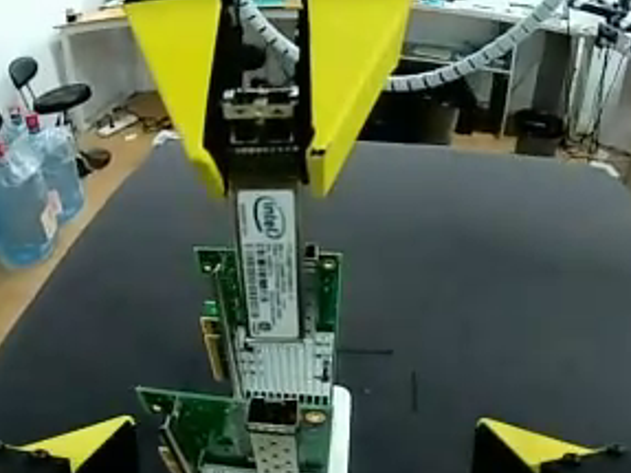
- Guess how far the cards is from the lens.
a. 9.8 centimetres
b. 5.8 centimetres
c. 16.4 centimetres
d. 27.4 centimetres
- c
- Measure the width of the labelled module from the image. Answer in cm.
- 1.4 centimetres
